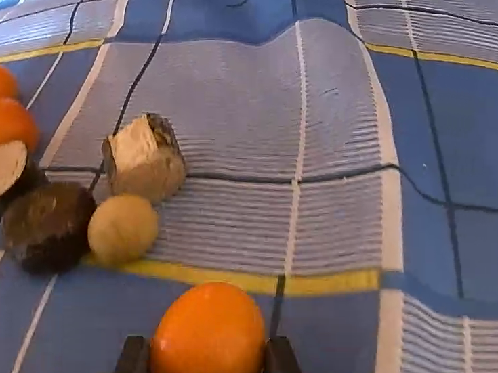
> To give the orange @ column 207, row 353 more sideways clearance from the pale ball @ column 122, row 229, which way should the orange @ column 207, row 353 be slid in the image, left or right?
Right
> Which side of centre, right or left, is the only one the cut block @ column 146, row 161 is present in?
Left
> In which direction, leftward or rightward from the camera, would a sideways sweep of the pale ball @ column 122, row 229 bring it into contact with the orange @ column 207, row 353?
Rightward
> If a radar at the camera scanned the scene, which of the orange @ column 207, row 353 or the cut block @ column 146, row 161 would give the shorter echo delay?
The orange
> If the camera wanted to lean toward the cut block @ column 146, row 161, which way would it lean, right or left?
Left
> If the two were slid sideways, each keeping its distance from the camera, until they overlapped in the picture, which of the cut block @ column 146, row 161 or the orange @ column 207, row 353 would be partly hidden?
The cut block
